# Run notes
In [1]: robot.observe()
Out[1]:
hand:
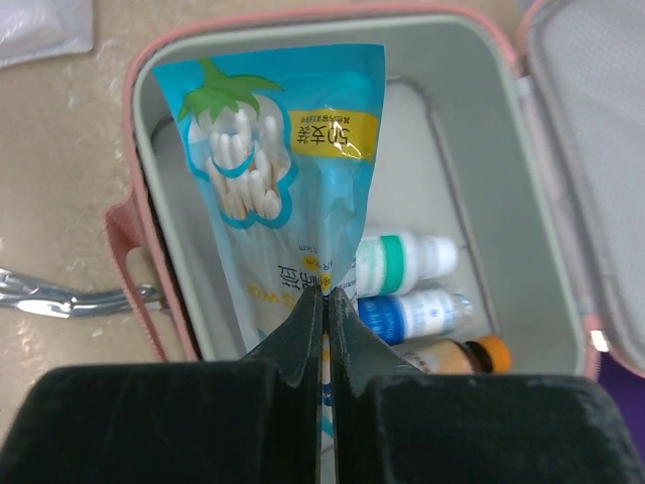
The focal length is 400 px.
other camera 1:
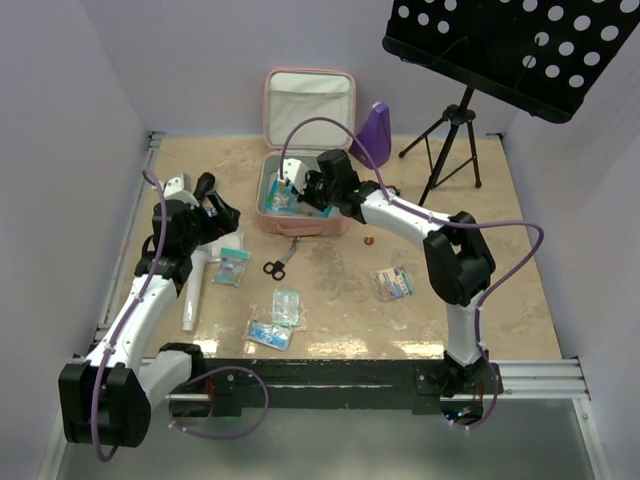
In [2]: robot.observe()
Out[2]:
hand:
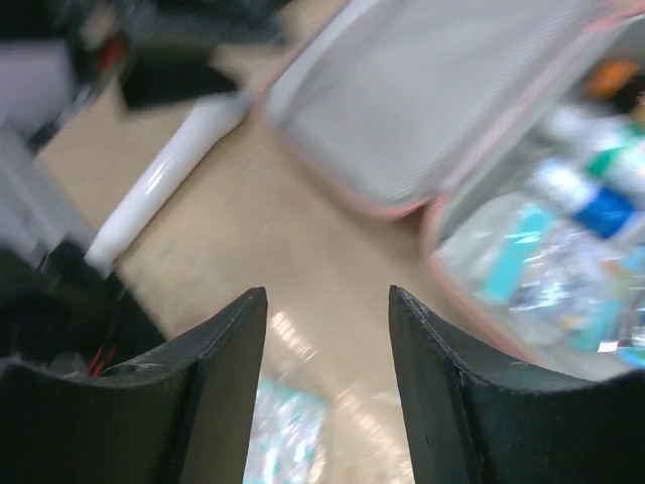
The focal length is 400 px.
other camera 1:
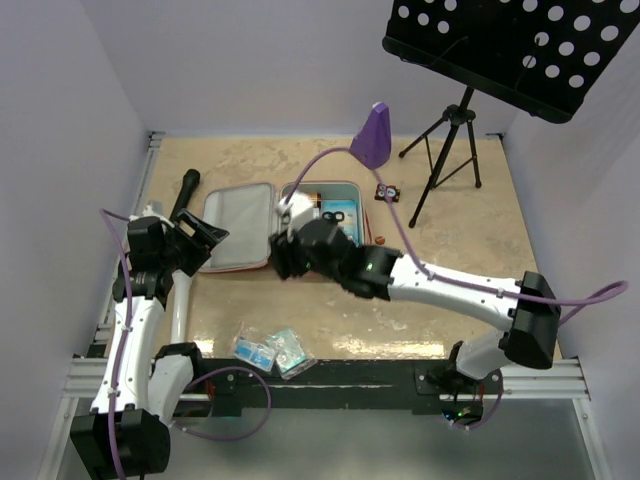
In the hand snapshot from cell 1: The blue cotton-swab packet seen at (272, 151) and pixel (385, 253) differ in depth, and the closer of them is the blue cotton-swab packet seen at (272, 151).
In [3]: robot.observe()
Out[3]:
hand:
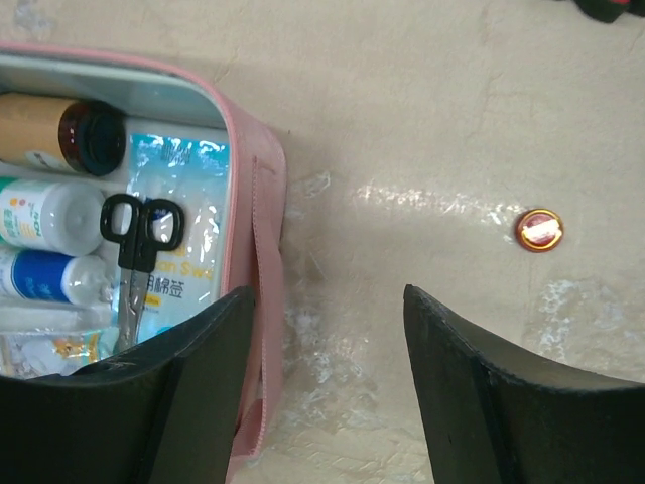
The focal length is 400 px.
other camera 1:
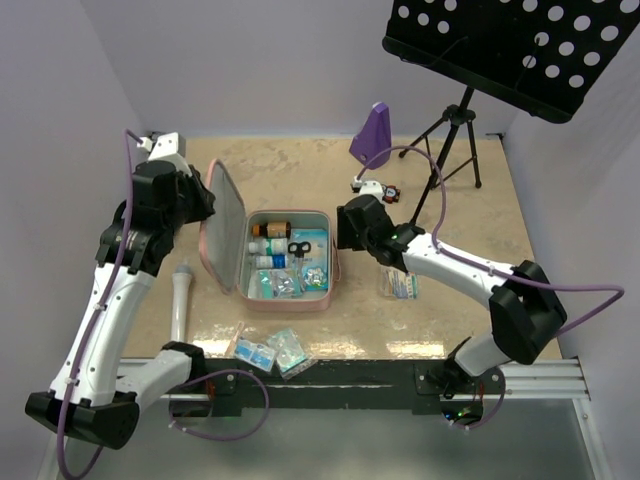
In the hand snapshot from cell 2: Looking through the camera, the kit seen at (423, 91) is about 12.3 in away.
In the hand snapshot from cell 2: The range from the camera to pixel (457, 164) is 10.9 in.
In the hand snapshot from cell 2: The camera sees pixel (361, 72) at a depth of 13.6 in.
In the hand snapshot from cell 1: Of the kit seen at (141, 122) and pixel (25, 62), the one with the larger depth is pixel (25, 62).
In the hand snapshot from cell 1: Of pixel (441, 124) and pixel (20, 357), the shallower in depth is pixel (20, 357).
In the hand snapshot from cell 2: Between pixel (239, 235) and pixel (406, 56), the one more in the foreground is pixel (406, 56).
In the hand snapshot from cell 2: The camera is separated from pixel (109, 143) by 17.8 in.
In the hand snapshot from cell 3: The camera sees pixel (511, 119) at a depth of 9.4 in.
